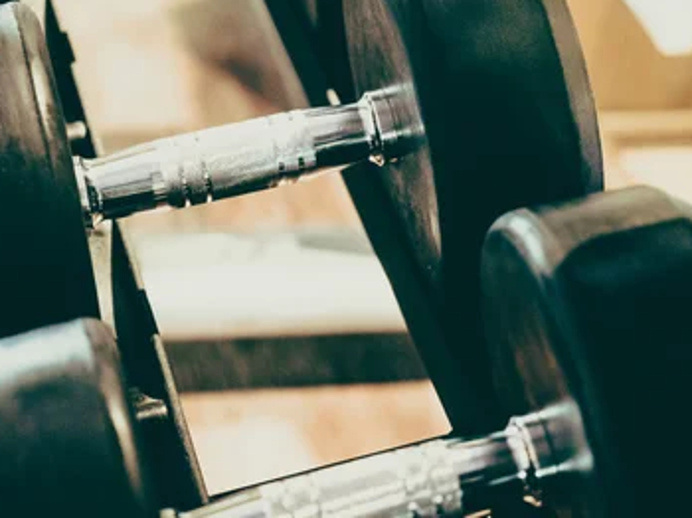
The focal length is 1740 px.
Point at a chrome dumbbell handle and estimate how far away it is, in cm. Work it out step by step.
Pixel: (242, 157)
Endpoints: (84, 192), (404, 125)
Size in pixels = sqrt((404 - 84)^2 + (192 - 125)^2) = 327 px
Actual size: about 13.8 cm
Depth = focal length * actual size / size in pixels = 1740 * 13.8 / 327 = 73.4 cm
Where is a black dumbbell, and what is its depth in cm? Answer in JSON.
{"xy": [414, 115], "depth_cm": 70.1}
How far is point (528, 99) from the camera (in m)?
0.68
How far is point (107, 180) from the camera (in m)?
0.71
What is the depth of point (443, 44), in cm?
67.7
